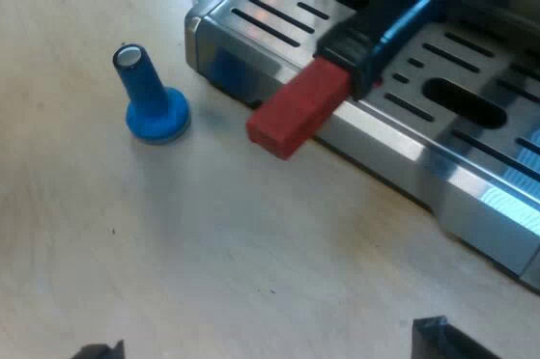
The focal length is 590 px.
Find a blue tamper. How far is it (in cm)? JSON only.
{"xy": [158, 110], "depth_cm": 44.9}
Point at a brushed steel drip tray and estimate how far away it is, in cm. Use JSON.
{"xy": [456, 125], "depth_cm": 35.9}
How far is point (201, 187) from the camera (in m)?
0.44
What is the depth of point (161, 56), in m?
0.51
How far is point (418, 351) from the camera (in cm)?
11.4
